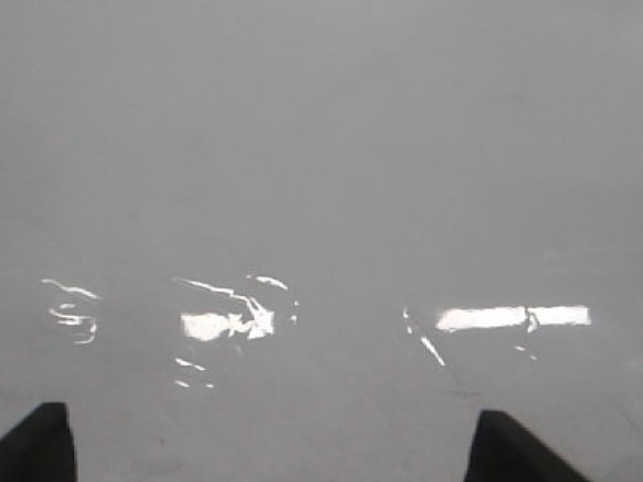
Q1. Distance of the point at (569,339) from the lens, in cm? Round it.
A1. 28 cm

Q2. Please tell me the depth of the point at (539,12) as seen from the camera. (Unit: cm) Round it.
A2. 27 cm

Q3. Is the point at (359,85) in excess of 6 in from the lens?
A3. yes

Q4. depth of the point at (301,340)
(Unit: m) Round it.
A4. 0.24 m

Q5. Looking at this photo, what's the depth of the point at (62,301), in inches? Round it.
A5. 8 in

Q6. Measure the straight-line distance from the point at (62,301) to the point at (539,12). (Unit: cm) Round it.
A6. 19 cm

